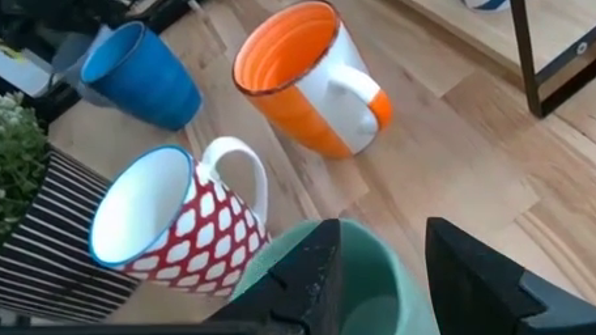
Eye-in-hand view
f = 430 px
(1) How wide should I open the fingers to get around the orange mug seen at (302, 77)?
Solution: 7.5 centimetres
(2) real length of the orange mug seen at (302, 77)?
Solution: 11.9 centimetres
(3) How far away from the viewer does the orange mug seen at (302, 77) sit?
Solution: 26.3 centimetres
